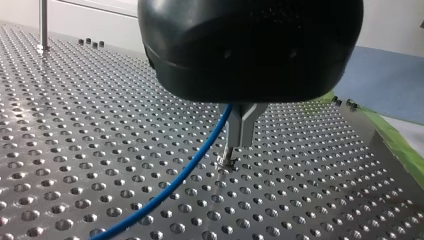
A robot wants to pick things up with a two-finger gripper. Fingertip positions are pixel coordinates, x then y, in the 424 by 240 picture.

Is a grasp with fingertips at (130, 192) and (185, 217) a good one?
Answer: Yes

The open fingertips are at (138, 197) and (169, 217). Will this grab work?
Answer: Yes

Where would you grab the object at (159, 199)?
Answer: [[181, 151], [225, 170]]

